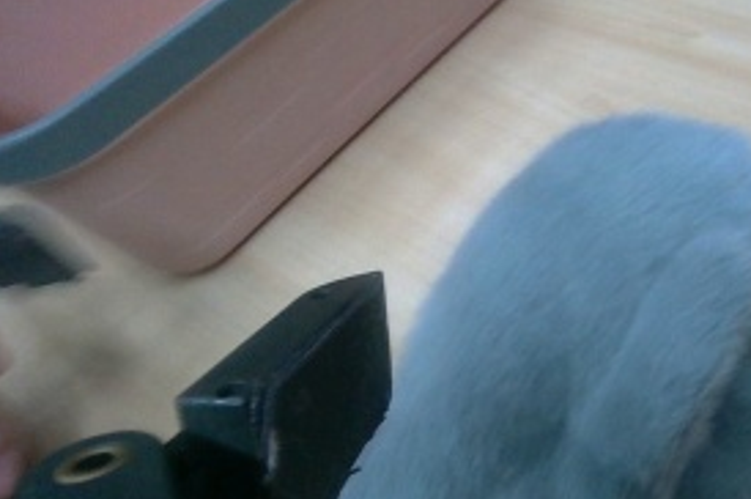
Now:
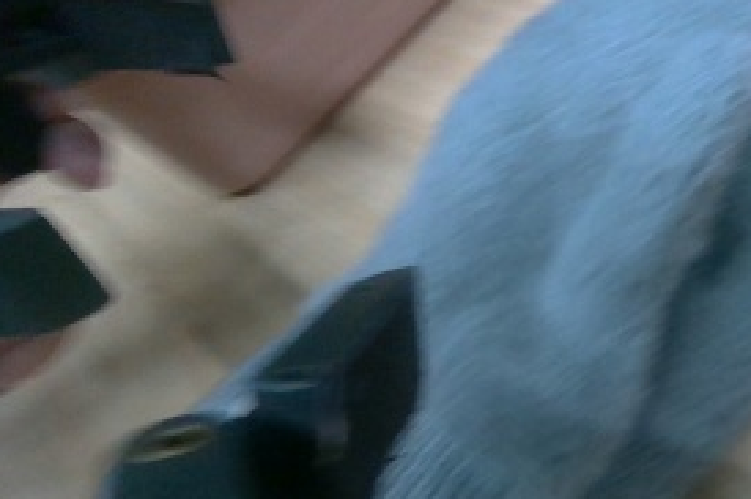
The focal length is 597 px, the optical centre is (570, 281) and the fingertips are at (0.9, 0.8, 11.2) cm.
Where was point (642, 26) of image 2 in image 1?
[644, 198]
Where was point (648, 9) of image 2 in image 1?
[648, 179]
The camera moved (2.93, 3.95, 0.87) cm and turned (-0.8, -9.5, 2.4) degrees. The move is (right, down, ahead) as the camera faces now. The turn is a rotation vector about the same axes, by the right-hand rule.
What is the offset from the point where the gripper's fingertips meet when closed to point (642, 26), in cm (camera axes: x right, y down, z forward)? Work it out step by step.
Same point in image 1: (644, 198)
Lens distortion: small
With the camera's turn undone = (644, 198) rotated by (0.8, 9.5, -2.4) degrees = (744, 181)
Parallax in y = 181 - 26 = 155 px
Pixels from centre = 181 - 281 = -100 px
Depth = (focal length * move down - pixels from centre * move ahead) / parallax = (597 * 3.95 - (-100) * 0.87) / 155 = (2358.15 - (-87)) / 155 = 2445.15 / 155 = 15.8 cm
Right of the camera = (x - centre x) * depth / focal length = (642 - 570) * 15.8 / 597 = 1.9 cm
Down from the camera = (y - centre y) * depth / focal length = (26 - 281) * 15.8 / 597 = -6.7 cm
Offset = (right, down, depth) - fingertips = (1.9, -6.7, 15.8) - (0.9, 0.8, 11.2) = (1.0, -7.5, 4.6) cm
If I closed now, would that point be between the fingertips? no
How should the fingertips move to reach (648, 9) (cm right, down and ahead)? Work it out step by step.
Same point in image 1: (648, 179)
Lens distortion: small
With the camera's turn undone = (648, 179) rotated by (0.8, 9.5, -2.4) degrees = (747, 161)
Parallax in y = 161 - 9 = 152 px
Pixels from centre = 161 - 281 = -120 px
Depth = (focal length * move down - pixels from centre * move ahead) / parallax = (597 * 3.95 - (-120) * 0.87) / 152 = (2358.15 - (-104.4)) / 152 = 2462.55 / 152 = 16.2 cm
Right of the camera = (x - centre x) * depth / focal length = (648 - 570) * 16.2 / 597 = 2.1 cm
Down from the camera = (y - centre y) * depth / focal length = (9 - 281) * 16.2 / 597 = -7.4 cm
Offset = (right, down, depth) - fingertips = (2.1, -7.4, 16.2) - (0.9, 0.8, 11.2) = (1.2, -8.2, 5.0) cm
If I closed now, would that point be between the fingertips? no
